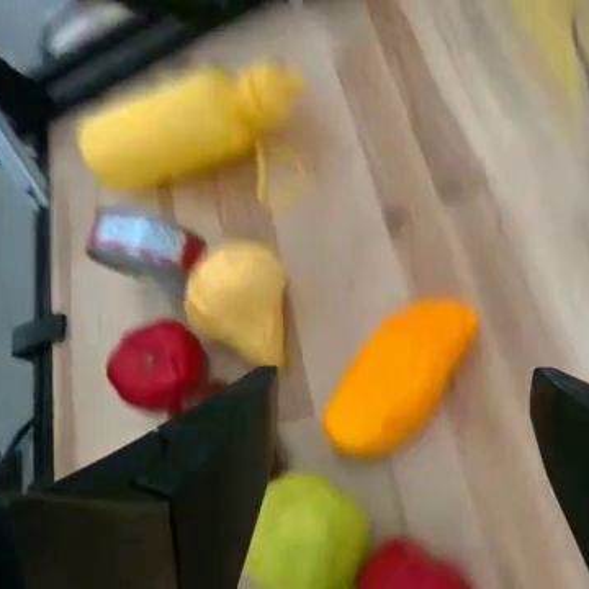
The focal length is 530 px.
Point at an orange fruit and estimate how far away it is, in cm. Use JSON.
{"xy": [401, 375], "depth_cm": 30.8}
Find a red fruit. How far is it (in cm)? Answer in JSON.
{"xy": [159, 364], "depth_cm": 36.2}
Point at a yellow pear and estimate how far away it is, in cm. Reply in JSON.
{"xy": [234, 301], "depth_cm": 35.1}
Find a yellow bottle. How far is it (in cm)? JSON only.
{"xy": [174, 126], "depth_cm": 43.0}
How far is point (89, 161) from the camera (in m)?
0.44
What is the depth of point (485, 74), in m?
0.41
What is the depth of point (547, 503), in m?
0.30
